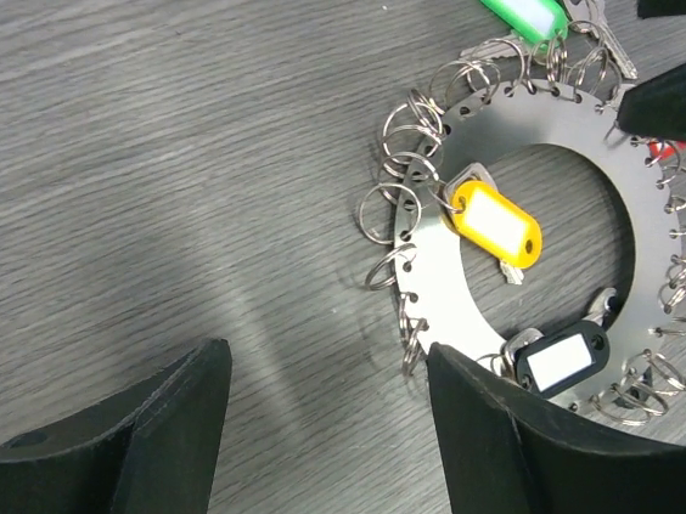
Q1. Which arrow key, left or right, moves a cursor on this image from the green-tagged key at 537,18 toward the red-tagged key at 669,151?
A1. Right.

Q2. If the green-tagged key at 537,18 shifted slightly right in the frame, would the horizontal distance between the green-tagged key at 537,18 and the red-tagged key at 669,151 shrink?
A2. Yes.

